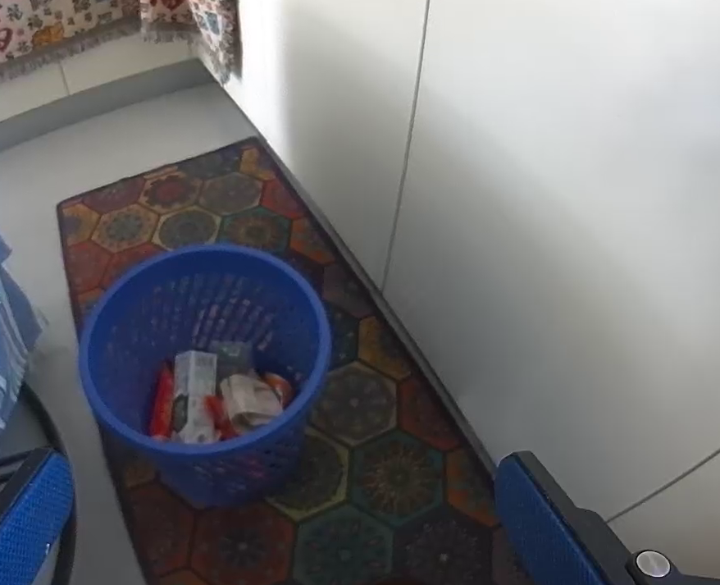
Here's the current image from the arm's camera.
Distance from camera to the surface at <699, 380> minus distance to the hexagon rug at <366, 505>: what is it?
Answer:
About -33.7 cm.
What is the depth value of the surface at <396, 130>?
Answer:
About 49.9 cm.
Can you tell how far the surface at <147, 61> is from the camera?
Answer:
About 105.9 cm.
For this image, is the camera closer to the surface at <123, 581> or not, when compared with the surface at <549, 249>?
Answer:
No.
